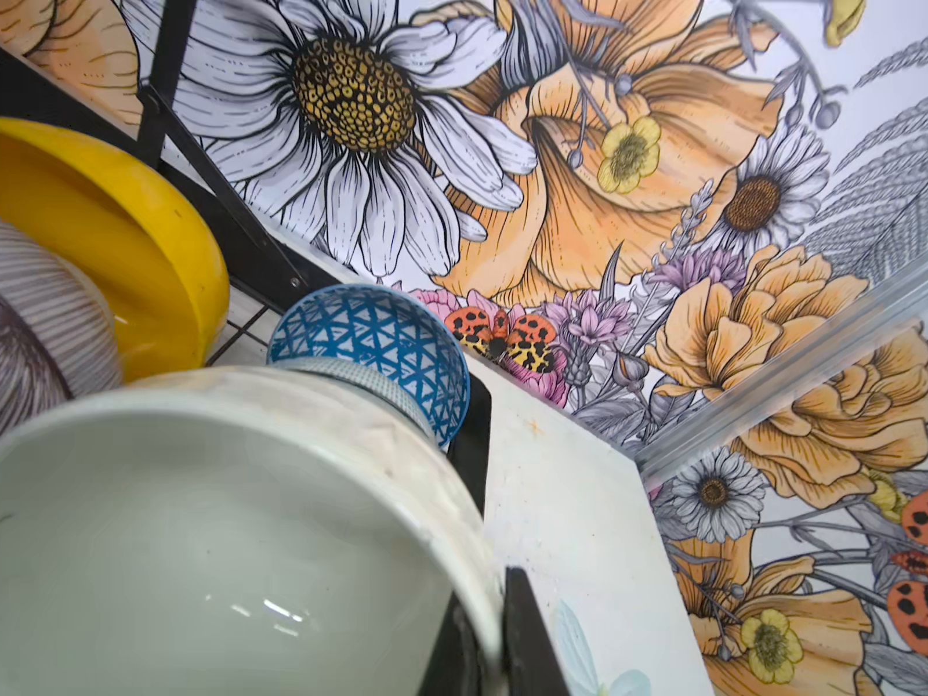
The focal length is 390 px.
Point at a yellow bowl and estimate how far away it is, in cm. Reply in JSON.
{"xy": [52, 180], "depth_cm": 16.1}
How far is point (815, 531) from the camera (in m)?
0.422
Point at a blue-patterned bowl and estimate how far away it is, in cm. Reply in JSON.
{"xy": [419, 361], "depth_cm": 23.4}
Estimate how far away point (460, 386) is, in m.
0.231
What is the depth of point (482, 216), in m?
0.401
